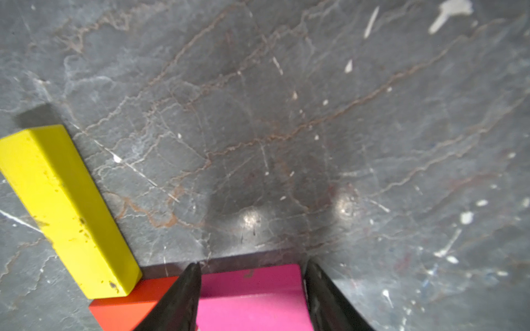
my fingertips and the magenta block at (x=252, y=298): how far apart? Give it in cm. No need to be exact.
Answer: 1
